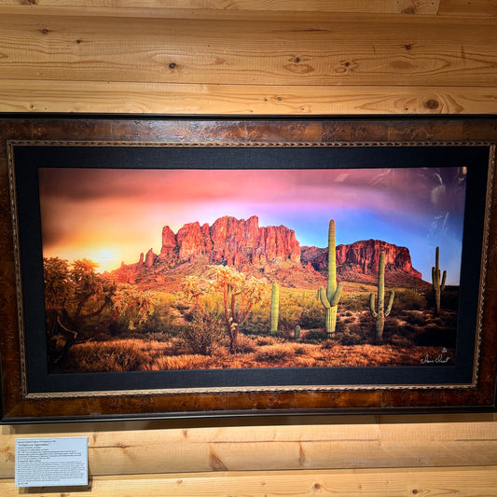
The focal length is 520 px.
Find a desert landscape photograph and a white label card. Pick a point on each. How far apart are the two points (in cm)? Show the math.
Desert landscape photograph: at (251, 269), depth ≈ 134.5 cm
White label card: at (51, 462), depth ≈ 137.5 cm
Gap in the image plane ≈ 73.2 cm
Depth gap = 137.5 − 134.5 = 3.0 cm
Distance = √(gap in the image plane² + depth gap²) = √(73.2² + 3.0²) = 73.3 cm
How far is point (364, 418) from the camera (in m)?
1.414
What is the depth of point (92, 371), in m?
1.348
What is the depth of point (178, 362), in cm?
135.4
